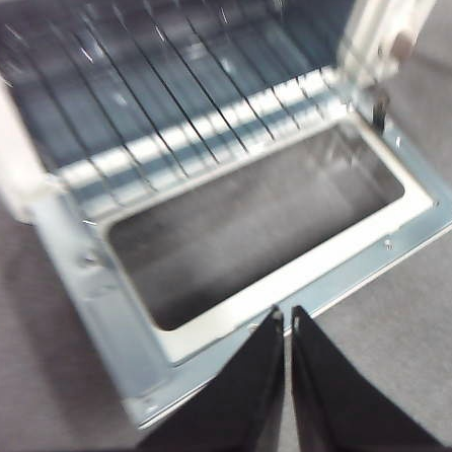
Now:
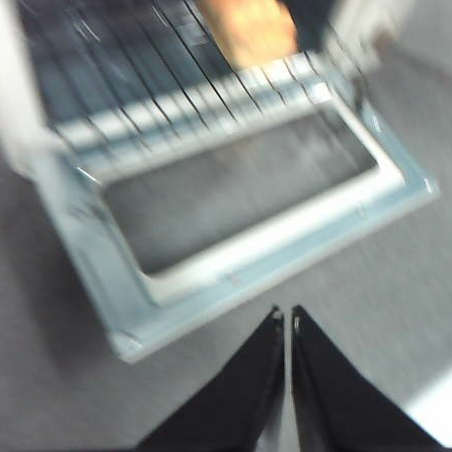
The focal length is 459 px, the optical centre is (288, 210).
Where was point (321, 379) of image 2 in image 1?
on the gripper
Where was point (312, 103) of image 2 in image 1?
[327, 121]
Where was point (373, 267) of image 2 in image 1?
[402, 302]
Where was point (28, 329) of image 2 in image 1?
[36, 390]
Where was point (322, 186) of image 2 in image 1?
[344, 215]
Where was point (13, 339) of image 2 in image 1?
[20, 401]
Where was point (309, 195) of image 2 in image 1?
[330, 225]
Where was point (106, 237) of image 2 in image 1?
[114, 289]
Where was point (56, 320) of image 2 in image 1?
[65, 378]
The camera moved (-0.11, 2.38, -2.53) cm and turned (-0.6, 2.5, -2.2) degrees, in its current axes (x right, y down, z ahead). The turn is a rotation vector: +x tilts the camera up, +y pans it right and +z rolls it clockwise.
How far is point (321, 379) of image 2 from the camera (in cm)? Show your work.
In image 1: it moves with the camera, so can't triangulate
Depth by eye: about 8.2 cm
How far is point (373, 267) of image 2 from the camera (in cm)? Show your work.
In image 1: (402, 302)
Lens distortion: small
Without the rotation = (402, 302) rotated by (0.6, -2.5, 2.2) degrees = (377, 300)
Disparity in y = 300 - 267 = 33 px
Pixels from centre = 300 - 210 = 90 px
Depth = (focal length * move down - pixels from centre * move ahead) / disparity = (459 * 2.38 - 90 * (-2.53)) / 33 = (1092.42 - (-227.7)) / 33 = 1320.12 / 33 = 40.0 cm
